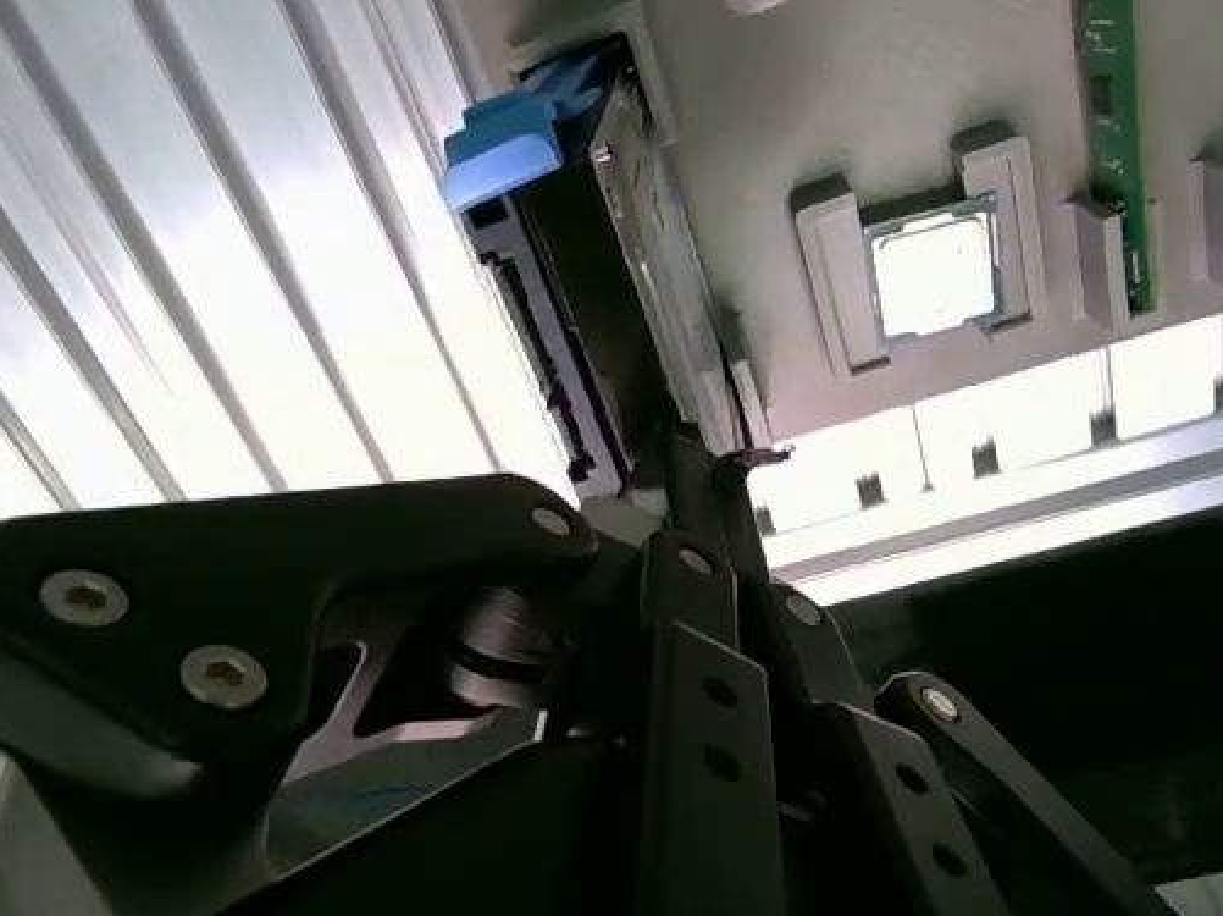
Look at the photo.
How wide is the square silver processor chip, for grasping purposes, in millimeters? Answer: 34
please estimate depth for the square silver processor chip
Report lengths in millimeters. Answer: 275
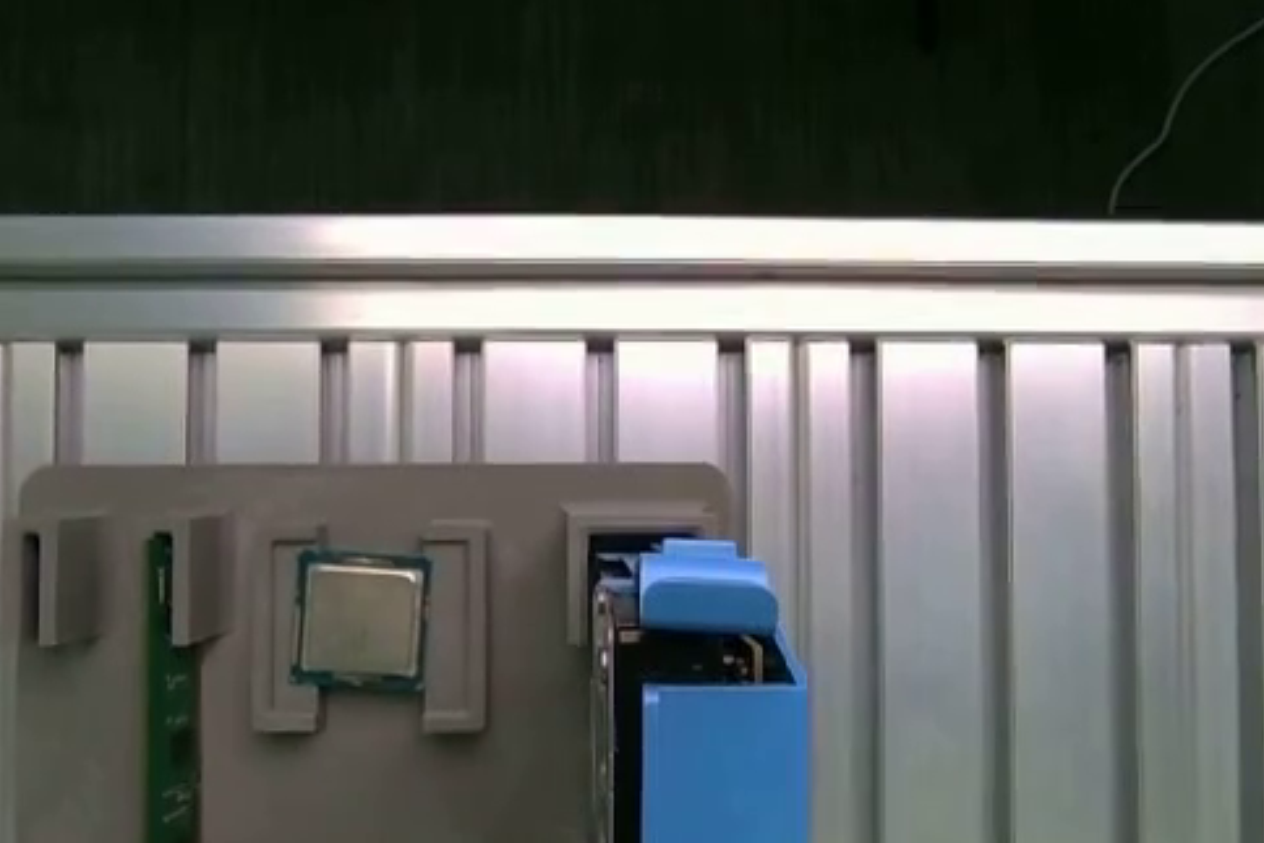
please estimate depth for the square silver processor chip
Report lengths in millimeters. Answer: 286
